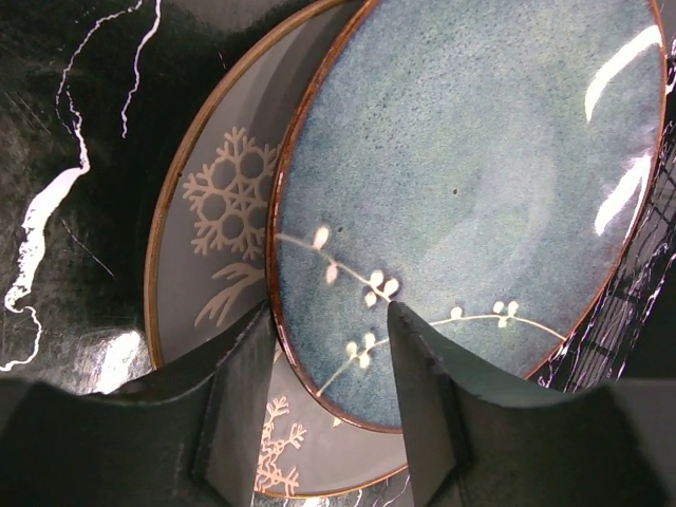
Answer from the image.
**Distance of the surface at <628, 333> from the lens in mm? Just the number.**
452

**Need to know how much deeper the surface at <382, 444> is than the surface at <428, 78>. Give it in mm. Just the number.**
55

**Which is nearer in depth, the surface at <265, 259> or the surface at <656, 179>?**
surface at <265, 259>

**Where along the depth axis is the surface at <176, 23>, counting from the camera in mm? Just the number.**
128

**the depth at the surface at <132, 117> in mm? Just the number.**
128

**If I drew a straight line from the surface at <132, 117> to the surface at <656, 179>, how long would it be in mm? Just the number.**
434

